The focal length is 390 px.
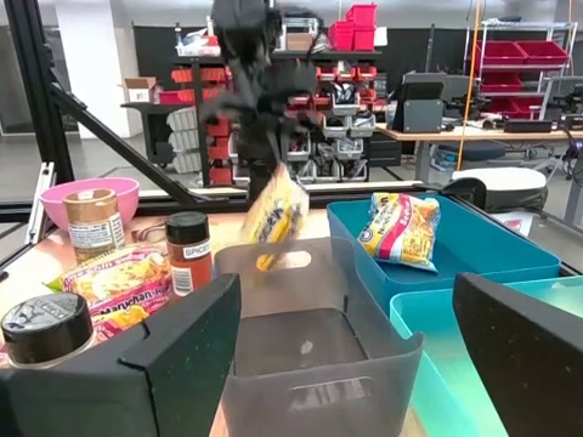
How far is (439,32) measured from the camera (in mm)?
4870

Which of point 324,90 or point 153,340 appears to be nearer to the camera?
point 153,340

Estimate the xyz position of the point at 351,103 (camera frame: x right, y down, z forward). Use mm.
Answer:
(354, -670, 2287)

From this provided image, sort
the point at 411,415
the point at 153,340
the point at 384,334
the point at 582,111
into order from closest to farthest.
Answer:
the point at 153,340, the point at 411,415, the point at 384,334, the point at 582,111

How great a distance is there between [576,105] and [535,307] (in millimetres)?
3642

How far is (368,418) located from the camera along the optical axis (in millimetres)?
251

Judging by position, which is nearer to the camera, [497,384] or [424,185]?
[497,384]

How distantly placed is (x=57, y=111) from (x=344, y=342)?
2.053ft

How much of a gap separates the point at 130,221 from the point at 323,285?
0.440 meters

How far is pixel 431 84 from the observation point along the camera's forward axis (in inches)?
89.24

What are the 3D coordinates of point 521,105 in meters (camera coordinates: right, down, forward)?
(2.941, -1.450, 4.867)

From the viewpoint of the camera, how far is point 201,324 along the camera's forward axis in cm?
7.8

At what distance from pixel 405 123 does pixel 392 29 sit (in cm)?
317.7

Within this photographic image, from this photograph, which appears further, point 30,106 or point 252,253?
point 30,106

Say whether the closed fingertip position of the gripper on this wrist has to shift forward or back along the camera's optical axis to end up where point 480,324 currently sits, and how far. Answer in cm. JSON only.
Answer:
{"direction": "back", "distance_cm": 1.8}

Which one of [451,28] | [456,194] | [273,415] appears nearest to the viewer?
[273,415]

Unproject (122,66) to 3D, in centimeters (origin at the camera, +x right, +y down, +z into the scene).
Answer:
(-213.9, -192.7, 505.5)

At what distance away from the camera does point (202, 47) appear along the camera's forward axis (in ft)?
8.622

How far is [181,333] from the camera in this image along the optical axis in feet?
0.233

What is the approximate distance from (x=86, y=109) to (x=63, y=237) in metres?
0.221

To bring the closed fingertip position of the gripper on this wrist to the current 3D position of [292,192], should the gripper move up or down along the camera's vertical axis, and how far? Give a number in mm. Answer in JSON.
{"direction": "up", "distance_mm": 48}

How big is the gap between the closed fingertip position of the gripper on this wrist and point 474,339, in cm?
3.4

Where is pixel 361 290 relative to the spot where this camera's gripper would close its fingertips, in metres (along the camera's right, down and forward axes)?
(0.054, 0.052, 0.275)

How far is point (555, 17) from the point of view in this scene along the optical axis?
470.9 cm

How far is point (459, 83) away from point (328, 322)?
259.2 centimetres

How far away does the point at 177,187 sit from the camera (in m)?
0.738

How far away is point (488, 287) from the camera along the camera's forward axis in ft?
0.296
